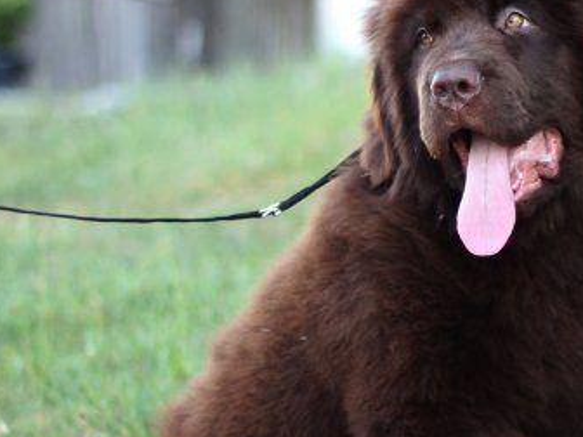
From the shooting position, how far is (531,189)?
117 inches

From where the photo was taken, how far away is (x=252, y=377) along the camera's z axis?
3208 millimetres

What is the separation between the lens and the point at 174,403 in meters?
3.57

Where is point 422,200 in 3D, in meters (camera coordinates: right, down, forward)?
(0.29, -0.04, 3.08)

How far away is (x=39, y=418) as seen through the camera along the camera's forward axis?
4.84 meters

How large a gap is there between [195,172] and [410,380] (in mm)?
6328

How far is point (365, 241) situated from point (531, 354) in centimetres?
45

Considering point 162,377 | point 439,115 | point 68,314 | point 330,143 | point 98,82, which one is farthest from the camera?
point 98,82

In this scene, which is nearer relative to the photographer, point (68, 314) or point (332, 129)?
point (68, 314)

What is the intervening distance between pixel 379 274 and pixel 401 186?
0.22 m

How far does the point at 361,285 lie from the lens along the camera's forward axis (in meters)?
3.02

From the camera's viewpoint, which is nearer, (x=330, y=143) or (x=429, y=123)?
(x=429, y=123)

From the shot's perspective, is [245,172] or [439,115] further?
[245,172]

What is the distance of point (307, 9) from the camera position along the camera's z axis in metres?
16.4

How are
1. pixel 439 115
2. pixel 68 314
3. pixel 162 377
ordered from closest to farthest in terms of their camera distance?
pixel 439 115 → pixel 162 377 → pixel 68 314

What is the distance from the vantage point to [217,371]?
3.35 meters

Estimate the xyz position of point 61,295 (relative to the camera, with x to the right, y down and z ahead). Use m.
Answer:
(-1.01, 0.34, 6.29)

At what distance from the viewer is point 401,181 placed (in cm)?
311

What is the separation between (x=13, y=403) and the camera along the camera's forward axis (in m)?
5.09

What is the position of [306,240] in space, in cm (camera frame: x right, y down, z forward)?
(4, 5, 330)

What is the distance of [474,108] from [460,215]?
230mm

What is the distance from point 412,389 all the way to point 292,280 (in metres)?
0.47

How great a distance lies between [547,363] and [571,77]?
629 millimetres
